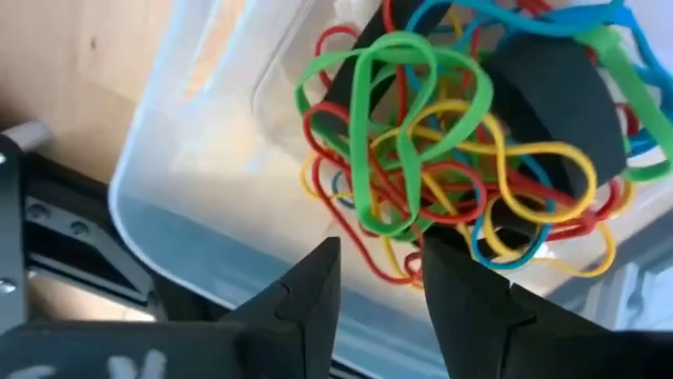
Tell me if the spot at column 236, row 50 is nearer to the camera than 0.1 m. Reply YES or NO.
NO
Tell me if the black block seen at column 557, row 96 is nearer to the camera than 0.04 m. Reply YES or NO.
NO
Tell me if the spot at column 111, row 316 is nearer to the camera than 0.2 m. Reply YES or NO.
NO
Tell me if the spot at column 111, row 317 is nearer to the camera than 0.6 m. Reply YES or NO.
YES
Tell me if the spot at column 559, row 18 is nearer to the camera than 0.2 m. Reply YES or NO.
YES
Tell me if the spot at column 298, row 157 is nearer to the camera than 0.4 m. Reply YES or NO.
YES
